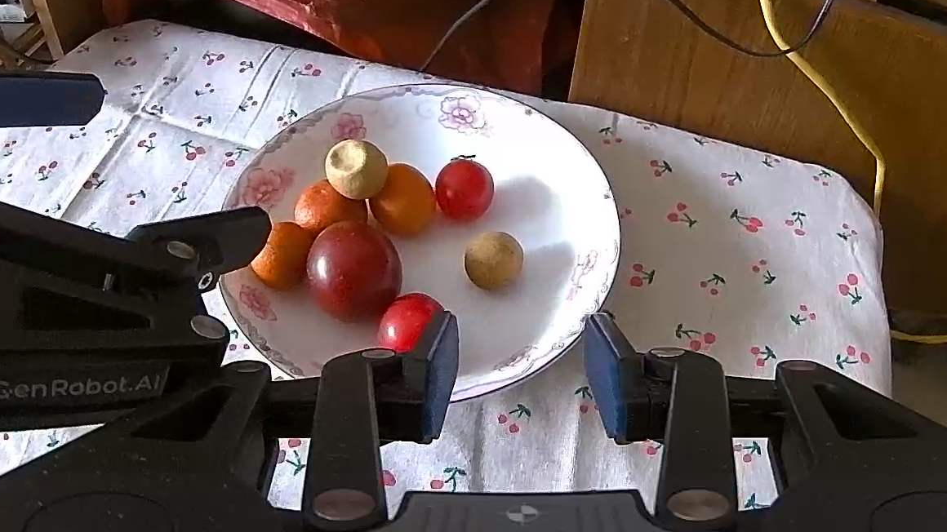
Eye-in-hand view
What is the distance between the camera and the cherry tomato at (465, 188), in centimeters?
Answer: approx. 28.4 centimeters
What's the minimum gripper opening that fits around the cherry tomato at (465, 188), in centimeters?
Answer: approx. 2.7 centimeters
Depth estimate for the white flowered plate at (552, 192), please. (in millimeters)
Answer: approx. 298 millimeters
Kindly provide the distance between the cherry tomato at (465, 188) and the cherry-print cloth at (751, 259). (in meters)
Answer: approx. 0.146 meters
